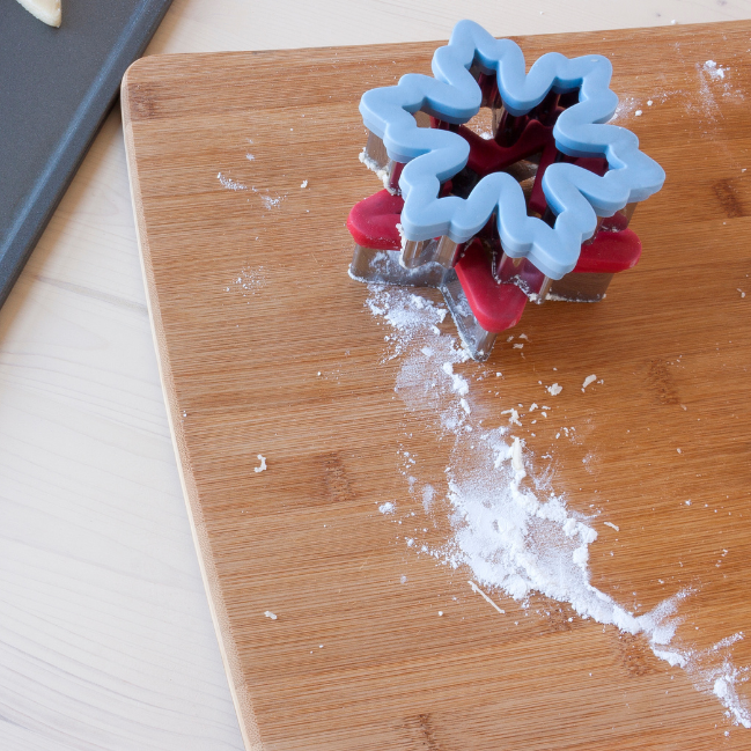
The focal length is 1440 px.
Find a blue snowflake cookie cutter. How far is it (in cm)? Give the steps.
Location: (500, 186)
Endpoints: (361, 101), (653, 193)
Size in the image = √((653 - 361)² + (193 - 101)²) = 306 px
Actual size ≈ 9.0 cm
Depth = focal length × actual size / size in the image = 1440 × 9.0 / 306 = 42.4 cm
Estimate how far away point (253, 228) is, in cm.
46.9
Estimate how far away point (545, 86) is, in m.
0.434
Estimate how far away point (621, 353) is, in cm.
45.0
